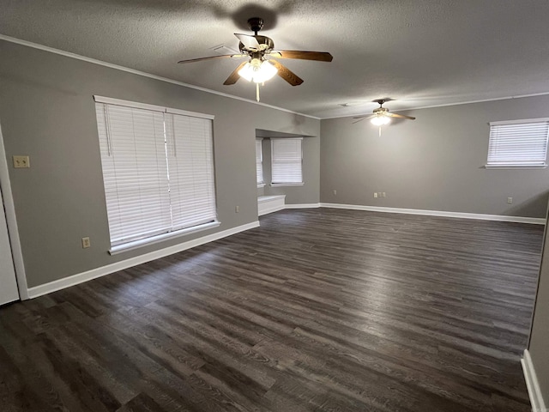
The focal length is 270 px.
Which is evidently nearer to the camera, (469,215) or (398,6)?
(398,6)

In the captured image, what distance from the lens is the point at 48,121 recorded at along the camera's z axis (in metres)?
2.79

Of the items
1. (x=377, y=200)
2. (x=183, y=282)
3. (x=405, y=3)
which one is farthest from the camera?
(x=377, y=200)

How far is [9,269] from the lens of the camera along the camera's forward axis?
2627 millimetres

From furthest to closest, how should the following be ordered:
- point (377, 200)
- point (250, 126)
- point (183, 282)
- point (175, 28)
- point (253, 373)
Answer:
point (377, 200)
point (250, 126)
point (183, 282)
point (175, 28)
point (253, 373)

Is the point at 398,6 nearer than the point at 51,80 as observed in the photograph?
Yes

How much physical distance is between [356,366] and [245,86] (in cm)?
396

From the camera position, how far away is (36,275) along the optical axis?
2.80 metres

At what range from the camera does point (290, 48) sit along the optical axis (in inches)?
113

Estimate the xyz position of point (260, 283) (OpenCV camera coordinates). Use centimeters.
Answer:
(-16, 87, 301)

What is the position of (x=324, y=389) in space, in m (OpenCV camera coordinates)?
(0.30, 1.09, 1.60)

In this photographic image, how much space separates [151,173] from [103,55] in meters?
1.47

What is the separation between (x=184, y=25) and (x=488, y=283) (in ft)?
13.0

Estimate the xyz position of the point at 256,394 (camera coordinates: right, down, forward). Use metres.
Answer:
(-0.10, 1.11, 1.58)

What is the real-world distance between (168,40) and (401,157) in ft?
19.2

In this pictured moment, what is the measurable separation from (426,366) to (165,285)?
100 inches

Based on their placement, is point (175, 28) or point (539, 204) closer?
point (175, 28)

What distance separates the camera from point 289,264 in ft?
11.7

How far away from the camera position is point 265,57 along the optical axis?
2664 mm

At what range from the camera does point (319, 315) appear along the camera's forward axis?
2367 mm

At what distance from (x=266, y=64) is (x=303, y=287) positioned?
224cm

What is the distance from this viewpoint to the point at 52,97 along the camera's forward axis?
2809 millimetres

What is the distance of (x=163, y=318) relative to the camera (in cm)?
237
